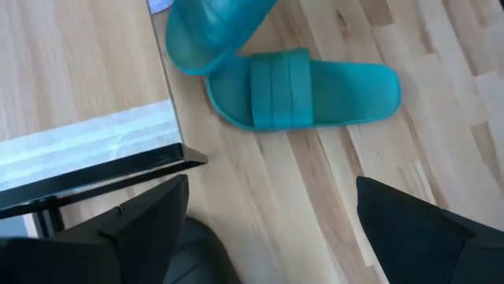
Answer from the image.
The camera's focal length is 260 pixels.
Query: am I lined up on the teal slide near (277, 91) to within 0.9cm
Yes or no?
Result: No.
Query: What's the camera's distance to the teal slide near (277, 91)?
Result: I'd say 31.3cm.
